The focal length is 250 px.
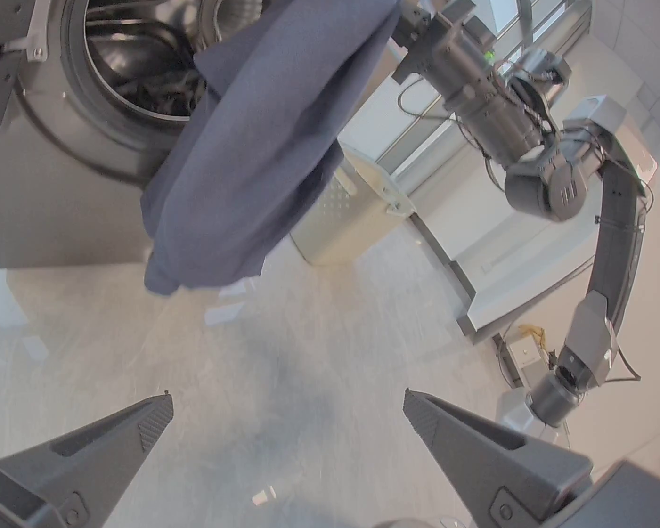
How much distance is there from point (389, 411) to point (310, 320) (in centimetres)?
40.1

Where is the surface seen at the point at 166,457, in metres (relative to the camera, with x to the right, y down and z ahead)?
(-0.261, 0.332, 0.279)

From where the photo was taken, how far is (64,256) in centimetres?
28.8

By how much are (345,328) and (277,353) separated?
0.295m

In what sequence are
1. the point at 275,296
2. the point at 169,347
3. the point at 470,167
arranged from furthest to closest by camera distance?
1. the point at 470,167
2. the point at 275,296
3. the point at 169,347

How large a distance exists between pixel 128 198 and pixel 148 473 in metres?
0.460

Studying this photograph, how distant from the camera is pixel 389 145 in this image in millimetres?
1952

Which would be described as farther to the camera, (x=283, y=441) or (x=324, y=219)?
(x=324, y=219)

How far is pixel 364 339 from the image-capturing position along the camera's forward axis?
847mm

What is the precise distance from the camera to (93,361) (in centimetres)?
27.9

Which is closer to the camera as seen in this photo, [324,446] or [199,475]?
[199,475]

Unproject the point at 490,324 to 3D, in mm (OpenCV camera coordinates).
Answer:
(1179, 419, 1629)

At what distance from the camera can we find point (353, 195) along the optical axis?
0.716 m

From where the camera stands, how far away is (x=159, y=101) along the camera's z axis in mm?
279

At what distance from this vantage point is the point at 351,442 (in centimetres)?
55.5

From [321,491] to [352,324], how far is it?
0.522 meters

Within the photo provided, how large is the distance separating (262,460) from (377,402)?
0.423 metres

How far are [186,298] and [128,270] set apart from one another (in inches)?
5.79

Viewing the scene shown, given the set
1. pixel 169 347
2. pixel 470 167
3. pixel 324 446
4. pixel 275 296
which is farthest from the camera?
pixel 470 167

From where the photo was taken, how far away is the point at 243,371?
48.1 centimetres

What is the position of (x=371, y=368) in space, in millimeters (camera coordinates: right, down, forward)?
(147, 343, 781)

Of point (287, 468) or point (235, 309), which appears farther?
point (235, 309)

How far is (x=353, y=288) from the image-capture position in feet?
3.236
